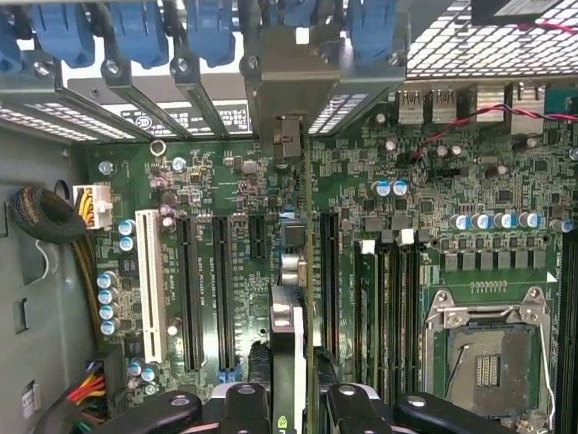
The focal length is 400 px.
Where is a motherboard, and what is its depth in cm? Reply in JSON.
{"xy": [436, 269], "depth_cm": 23.1}
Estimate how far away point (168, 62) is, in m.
0.112
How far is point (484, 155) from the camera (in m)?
0.225
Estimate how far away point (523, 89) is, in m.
0.192
